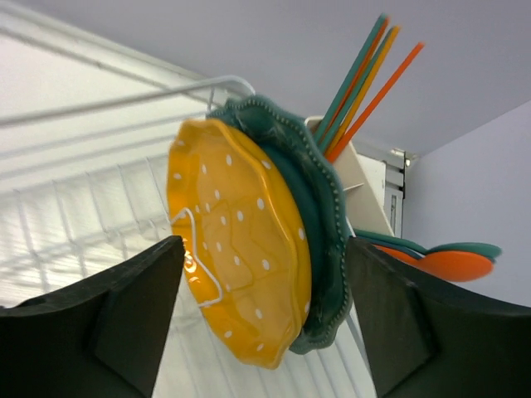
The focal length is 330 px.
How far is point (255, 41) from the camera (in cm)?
34.9
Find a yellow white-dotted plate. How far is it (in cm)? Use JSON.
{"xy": [241, 249], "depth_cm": 24.4}
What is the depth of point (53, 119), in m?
0.34
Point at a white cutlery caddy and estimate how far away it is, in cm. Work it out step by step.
Location: (365, 191)
Edges: (341, 154), (373, 231)
Size in pixels = √((373 - 341)² + (231 - 154)²) = 83 px
Actual size ≈ 7.2 cm
Depth = focal length × actual size / size in pixels = 330 × 7.2 / 83 = 28.6 cm
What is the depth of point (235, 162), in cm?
22.1
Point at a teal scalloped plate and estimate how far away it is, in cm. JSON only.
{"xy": [328, 224], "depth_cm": 19.5}
